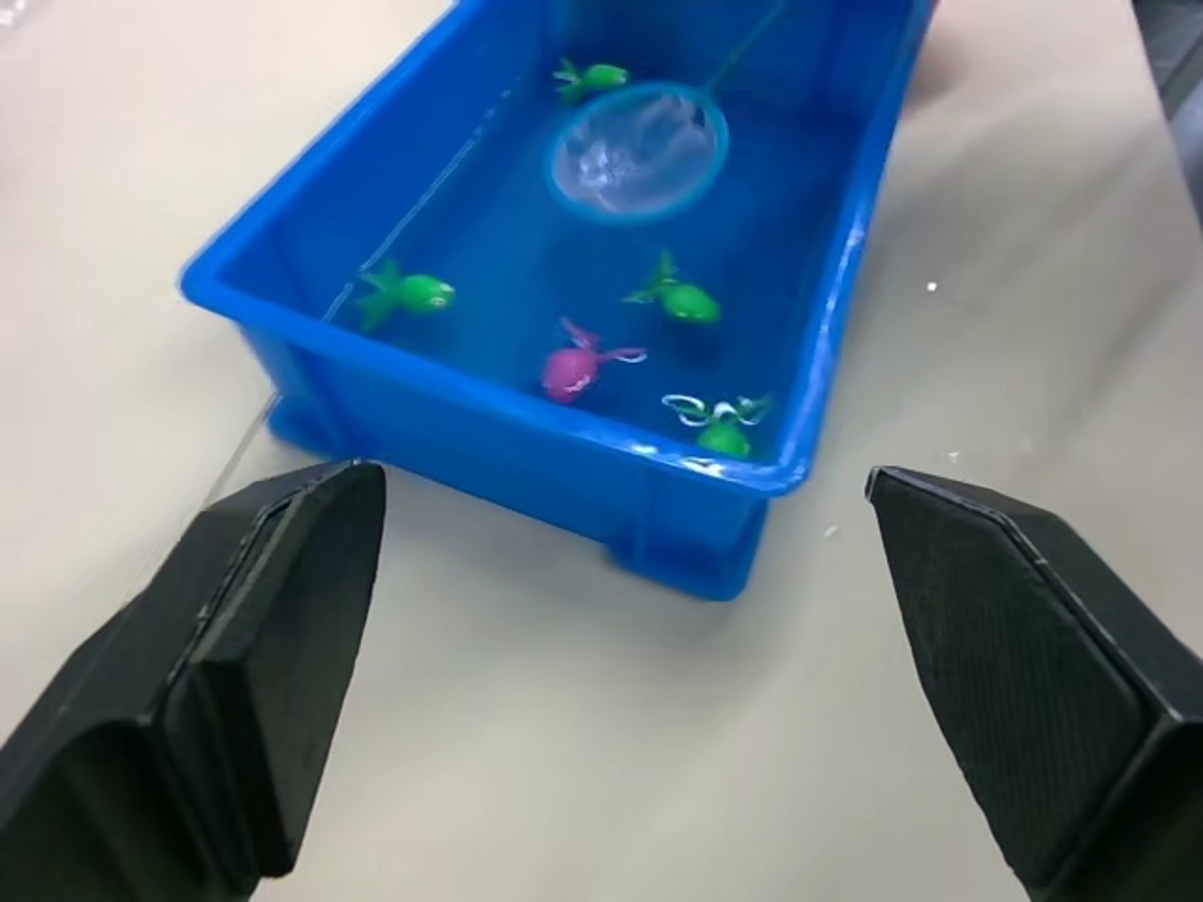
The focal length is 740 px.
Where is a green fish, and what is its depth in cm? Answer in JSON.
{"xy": [399, 292], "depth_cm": 26.6}
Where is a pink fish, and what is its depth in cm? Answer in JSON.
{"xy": [570, 371], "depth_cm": 24.4}
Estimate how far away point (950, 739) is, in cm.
8.3
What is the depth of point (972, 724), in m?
0.078
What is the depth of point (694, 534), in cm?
20.8
